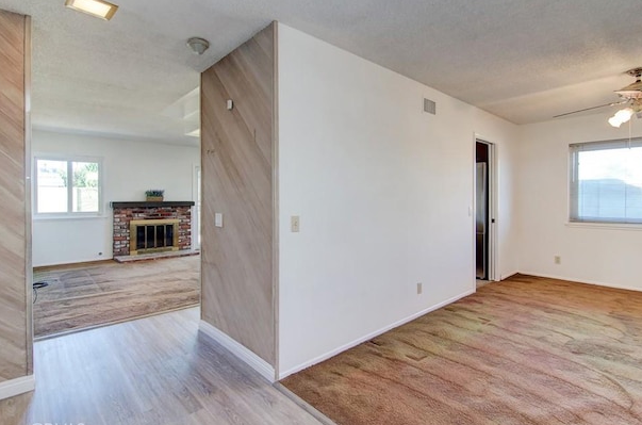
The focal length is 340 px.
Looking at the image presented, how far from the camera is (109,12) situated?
2.13m

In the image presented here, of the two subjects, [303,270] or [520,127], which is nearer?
[303,270]

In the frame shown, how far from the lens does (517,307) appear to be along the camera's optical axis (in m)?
4.00

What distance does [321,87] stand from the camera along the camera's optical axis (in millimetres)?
2621

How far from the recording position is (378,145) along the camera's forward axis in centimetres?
313

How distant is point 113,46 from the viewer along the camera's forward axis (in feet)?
8.63

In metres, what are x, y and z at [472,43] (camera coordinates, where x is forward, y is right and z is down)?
(2.67, 1.19, -1.33)

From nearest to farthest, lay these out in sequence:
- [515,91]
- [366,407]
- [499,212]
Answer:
[366,407] → [515,91] → [499,212]

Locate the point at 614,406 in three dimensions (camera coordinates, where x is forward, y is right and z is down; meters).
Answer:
(2.11, 1.82, 1.20)

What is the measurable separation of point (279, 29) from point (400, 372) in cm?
262

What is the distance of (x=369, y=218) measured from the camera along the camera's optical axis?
307 centimetres

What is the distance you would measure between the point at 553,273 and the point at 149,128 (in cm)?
719

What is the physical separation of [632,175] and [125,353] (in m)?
6.52

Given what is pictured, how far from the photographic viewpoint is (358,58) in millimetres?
2900

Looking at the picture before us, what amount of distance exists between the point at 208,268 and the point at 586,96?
4.72 m

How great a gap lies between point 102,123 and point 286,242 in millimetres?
4802

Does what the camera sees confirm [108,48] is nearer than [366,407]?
No

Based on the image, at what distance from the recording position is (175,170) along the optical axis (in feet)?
25.5

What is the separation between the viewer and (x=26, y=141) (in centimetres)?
221

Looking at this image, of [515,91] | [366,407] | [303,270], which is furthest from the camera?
[515,91]

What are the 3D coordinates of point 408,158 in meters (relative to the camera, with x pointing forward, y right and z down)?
(3.49, 0.90, -0.56)

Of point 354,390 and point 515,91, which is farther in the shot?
point 515,91

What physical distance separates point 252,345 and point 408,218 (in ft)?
6.41
